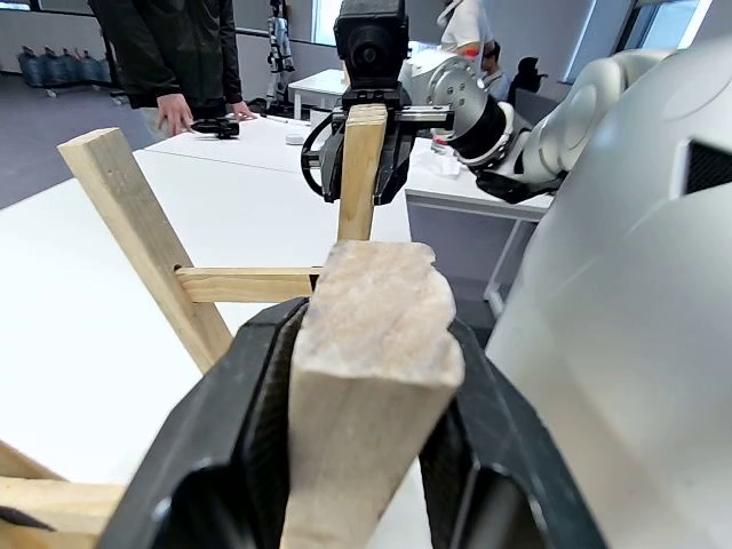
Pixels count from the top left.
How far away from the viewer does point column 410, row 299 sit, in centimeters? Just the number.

7.0

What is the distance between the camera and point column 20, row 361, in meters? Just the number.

0.314

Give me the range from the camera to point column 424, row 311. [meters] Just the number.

0.068

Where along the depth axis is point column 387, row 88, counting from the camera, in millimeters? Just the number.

261

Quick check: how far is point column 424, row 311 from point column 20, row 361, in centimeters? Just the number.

41.6

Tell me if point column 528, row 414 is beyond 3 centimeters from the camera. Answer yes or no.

yes

